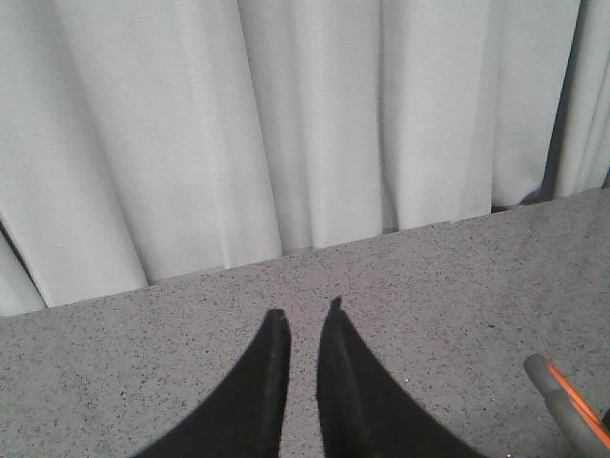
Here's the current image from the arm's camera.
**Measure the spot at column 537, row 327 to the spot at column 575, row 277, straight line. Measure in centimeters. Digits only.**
9.6

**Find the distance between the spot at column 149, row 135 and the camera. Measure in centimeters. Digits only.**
47.2

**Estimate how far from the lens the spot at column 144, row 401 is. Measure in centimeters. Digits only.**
41.5

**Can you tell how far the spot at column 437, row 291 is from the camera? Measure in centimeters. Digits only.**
50.8

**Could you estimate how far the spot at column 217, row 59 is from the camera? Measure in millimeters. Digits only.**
404

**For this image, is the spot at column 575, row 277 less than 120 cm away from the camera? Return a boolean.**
True

